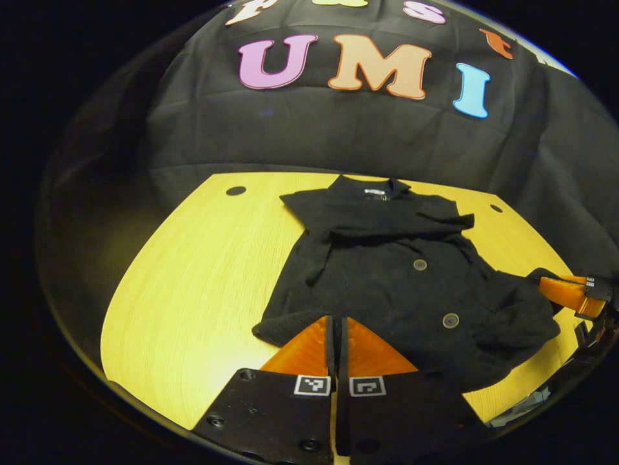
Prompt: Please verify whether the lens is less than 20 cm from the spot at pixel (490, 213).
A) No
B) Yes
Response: A) No

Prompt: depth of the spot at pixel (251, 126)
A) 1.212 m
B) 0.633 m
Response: B) 0.633 m

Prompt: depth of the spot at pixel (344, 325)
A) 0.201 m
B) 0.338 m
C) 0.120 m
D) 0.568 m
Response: C) 0.120 m

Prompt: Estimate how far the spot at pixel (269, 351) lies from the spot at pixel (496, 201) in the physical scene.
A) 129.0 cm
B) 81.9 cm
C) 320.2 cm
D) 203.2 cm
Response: B) 81.9 cm

